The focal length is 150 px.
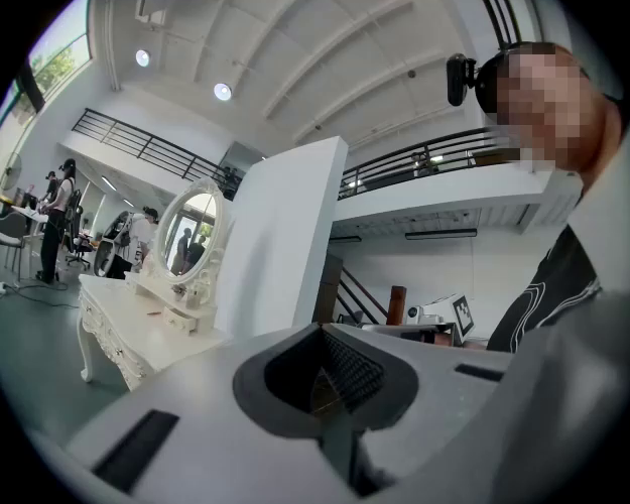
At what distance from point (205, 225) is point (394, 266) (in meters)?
3.02

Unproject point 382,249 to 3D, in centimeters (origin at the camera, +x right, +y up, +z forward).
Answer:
(144.1, 5.3, 308.5)

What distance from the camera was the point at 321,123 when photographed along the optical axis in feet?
13.43

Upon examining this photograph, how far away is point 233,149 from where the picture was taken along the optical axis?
4.11 meters

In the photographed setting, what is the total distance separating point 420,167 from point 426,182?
677 millimetres

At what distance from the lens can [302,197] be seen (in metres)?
0.89

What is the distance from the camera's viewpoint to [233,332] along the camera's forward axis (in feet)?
3.36

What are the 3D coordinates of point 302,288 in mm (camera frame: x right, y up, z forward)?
(-52, -158, 641)

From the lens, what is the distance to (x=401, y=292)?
1.64 metres

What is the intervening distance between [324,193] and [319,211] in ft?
0.35

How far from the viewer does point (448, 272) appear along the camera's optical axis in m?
2.09

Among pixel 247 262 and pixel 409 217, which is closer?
pixel 247 262

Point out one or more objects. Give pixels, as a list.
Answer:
- table [134, 323]

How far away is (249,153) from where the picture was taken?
173.90 inches

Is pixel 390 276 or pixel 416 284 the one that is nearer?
pixel 416 284

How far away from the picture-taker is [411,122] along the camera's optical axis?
9.669ft

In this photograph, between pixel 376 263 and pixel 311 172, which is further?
pixel 376 263

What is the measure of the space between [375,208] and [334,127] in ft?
12.71
